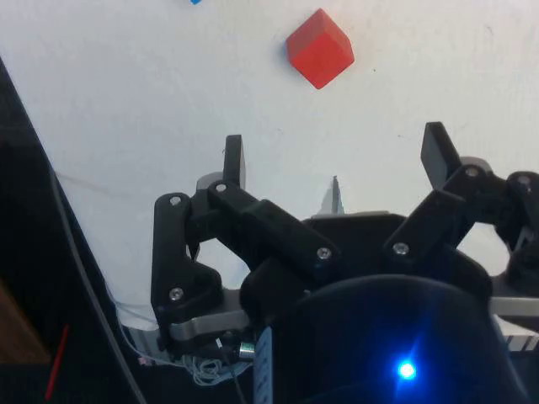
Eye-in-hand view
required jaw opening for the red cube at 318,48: 6.4 centimeters
